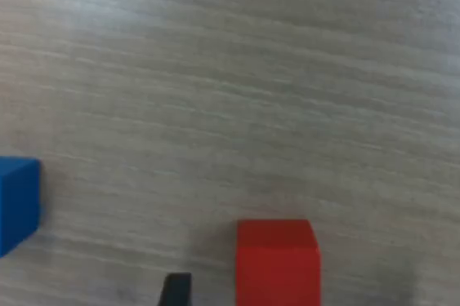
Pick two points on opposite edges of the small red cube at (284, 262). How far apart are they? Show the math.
True span ≈ 2.5 cm
Endpoints: (235, 262), (320, 262)
Span in pixels = 320 - 235 = 85 px
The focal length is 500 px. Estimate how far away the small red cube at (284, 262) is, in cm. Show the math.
Distance from the camera = focal length × true span / span in pixels = 500 × 2.5 / 85 = 14.7 cm
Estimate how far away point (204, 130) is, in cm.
17.0
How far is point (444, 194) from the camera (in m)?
0.17
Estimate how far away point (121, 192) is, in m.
0.17
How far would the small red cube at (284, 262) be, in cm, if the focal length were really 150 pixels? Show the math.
Distance from the camera = focal length × true span / span in pixels = 150 × 2.5 / 85 = 4.4 cm
